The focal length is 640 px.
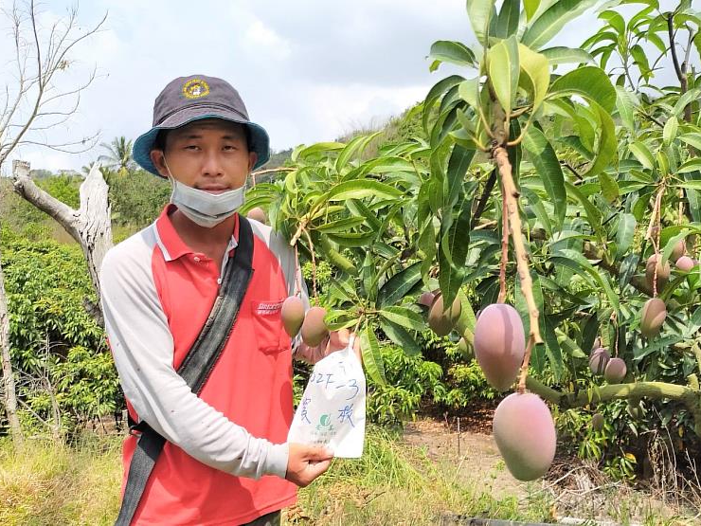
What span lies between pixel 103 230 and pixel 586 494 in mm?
2961

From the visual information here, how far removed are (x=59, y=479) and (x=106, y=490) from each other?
0.39 m

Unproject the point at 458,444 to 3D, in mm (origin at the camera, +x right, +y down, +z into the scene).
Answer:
(854, 1444, 5049)

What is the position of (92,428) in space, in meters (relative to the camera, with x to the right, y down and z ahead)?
(-1.88, 1.21, 4.67)

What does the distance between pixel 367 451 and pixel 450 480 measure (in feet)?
1.95

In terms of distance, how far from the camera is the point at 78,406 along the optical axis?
4.51 m

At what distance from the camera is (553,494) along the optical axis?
366 centimetres

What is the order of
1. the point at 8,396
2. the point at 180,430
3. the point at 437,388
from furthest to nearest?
1. the point at 437,388
2. the point at 8,396
3. the point at 180,430

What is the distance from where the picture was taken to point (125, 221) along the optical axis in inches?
999

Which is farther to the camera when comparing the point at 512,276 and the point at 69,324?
the point at 69,324

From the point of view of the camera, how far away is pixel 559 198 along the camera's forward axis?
74 cm

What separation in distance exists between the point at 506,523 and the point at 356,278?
2027 millimetres

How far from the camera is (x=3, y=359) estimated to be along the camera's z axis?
4.08m

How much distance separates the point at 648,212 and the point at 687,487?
3.08 m

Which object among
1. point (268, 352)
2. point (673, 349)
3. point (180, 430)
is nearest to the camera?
point (180, 430)

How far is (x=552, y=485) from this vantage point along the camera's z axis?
3.67 m

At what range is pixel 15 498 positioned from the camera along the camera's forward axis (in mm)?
3375

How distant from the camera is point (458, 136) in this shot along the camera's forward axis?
69cm

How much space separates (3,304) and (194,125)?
332 centimetres

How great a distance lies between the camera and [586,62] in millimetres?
782

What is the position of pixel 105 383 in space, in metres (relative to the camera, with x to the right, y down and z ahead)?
(-1.70, 0.83, 4.45)

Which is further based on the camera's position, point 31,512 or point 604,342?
point 31,512
